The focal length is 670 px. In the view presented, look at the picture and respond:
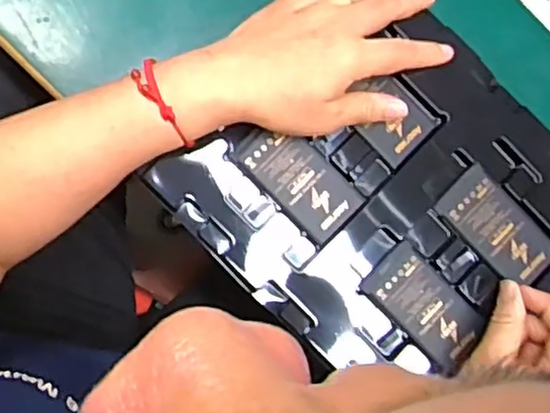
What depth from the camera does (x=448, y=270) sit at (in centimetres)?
45.8

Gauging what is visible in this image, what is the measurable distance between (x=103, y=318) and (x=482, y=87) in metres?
0.395

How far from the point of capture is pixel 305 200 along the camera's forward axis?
445mm

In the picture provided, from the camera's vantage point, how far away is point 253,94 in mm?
393

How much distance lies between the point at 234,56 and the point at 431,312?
212 mm

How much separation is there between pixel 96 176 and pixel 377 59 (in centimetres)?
18.8

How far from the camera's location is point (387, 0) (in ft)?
1.396

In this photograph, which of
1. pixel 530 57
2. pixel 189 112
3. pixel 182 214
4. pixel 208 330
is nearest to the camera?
pixel 208 330

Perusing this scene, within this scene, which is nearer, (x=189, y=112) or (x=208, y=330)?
(x=208, y=330)

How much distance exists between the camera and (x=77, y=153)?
1.301 ft

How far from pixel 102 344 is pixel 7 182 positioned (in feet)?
0.895

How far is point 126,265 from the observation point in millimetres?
644

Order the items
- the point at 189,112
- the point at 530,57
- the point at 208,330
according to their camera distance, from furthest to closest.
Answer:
1. the point at 530,57
2. the point at 189,112
3. the point at 208,330

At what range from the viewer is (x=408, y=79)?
45.0cm

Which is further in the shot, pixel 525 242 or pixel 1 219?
pixel 525 242

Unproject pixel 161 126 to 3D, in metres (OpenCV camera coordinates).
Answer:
(-0.067, -0.047, 0.395)

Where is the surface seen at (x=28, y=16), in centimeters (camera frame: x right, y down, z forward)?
(-17.0, -13.1, 45.7)

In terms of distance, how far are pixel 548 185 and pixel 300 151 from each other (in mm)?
171

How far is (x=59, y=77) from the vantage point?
46.1cm

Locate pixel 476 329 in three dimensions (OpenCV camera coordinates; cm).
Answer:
(13.4, 8.2, 44.9)

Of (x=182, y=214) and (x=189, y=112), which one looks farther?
(x=182, y=214)

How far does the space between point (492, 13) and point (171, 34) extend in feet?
0.824

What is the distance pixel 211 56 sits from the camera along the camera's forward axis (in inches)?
15.63
